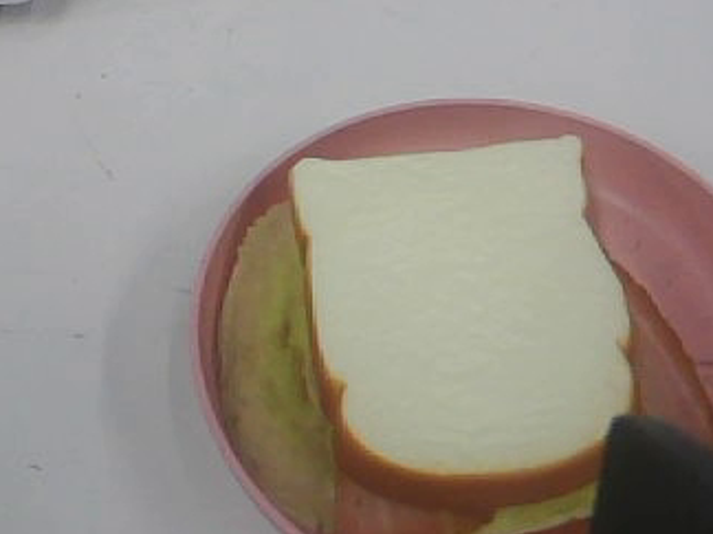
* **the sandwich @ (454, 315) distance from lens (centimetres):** 36.2
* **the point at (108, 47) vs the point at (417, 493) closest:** point at (417, 493)
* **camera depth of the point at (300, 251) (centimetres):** 38.3
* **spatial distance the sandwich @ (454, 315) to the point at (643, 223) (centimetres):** 11.5
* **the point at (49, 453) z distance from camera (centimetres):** 38.9
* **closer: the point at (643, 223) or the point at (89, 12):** point at (643, 223)
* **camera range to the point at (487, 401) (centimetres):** 34.4
